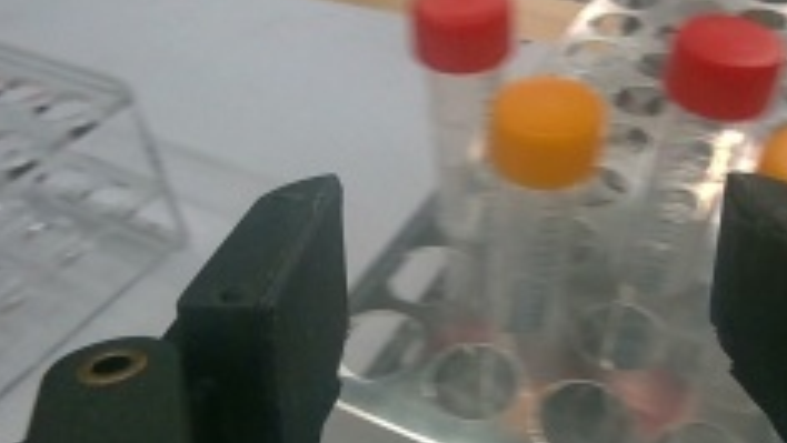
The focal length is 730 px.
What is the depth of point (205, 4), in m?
0.452
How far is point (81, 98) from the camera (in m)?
0.241
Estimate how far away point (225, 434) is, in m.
0.075
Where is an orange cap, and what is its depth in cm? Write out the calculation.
Position in the image: (545, 114)
Opposite edges: (491, 133), (601, 133)
Apparent span = 601 - 491 = 110 px
Actual span ≈ 1.9 cm
Distance from the camera = focal length × actual span / apparent span = 730 × 1.9 / 110 = 12.6 cm
